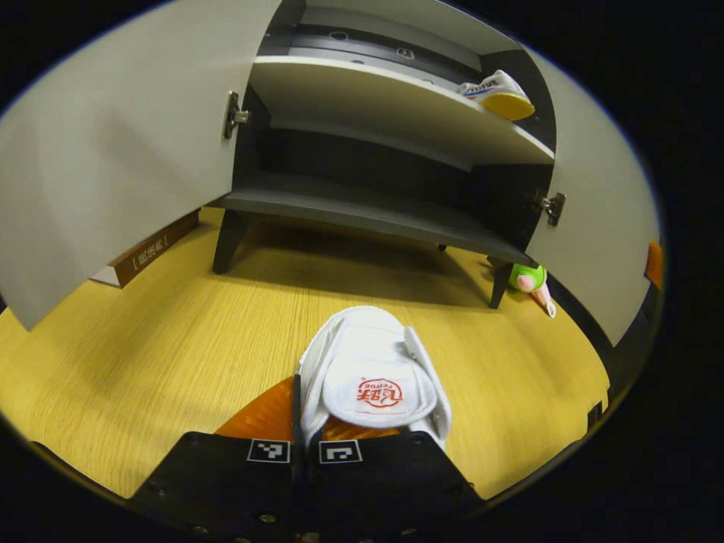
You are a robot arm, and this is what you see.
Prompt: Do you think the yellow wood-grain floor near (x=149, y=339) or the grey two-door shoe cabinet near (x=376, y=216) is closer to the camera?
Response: Should be the yellow wood-grain floor.

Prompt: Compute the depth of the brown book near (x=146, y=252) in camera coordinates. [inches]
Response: 9.4 inches from the camera.

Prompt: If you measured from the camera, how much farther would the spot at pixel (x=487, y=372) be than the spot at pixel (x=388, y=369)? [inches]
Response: About 4.5 inches further away.

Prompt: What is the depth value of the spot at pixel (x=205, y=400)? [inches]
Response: Its depth is about 5.4 inches.

